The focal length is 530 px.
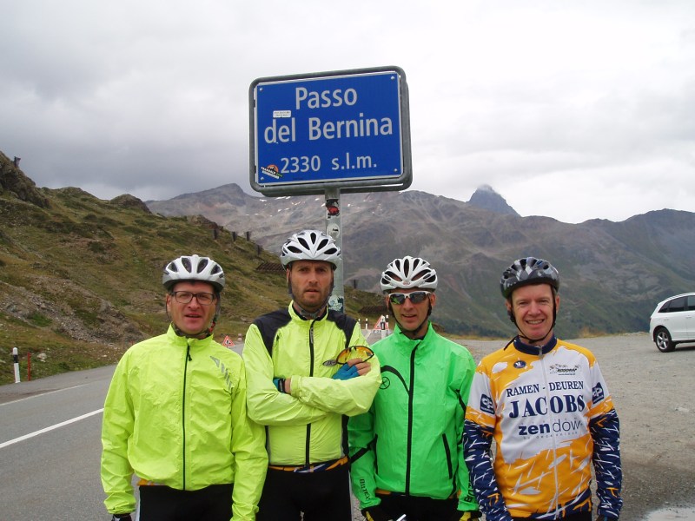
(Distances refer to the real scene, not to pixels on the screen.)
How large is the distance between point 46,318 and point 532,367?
95.8 feet

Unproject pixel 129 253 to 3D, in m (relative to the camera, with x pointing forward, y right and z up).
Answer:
(63.22, -25.94, 0.77)

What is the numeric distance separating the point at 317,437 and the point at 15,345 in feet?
70.0

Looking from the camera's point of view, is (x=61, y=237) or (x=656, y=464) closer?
(x=656, y=464)

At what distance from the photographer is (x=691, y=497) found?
16.6 ft

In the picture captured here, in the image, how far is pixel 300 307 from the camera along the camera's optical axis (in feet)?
10.9

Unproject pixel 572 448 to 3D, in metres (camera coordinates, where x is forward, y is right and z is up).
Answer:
(2.88, 1.22, -1.02)

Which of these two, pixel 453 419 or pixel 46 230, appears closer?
pixel 453 419

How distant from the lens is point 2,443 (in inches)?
333

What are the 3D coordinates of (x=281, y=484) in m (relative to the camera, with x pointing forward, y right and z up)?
(3.06, -0.38, -1.29)

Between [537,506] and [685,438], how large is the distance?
5471mm

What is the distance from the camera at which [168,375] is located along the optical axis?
3064mm

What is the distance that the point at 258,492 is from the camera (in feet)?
9.71

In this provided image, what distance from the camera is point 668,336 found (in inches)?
703

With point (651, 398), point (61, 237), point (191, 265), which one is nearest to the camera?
point (191, 265)

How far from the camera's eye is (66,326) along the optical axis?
27.2m

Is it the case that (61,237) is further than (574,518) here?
Yes

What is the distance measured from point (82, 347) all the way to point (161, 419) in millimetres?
23580

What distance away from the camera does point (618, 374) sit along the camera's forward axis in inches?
515

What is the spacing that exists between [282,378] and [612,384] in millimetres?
10566

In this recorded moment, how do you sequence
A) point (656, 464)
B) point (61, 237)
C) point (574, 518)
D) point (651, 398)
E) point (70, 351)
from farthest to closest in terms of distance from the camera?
point (61, 237) > point (70, 351) > point (651, 398) > point (656, 464) > point (574, 518)

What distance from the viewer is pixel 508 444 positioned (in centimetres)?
291

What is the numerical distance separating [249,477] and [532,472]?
5.06 ft
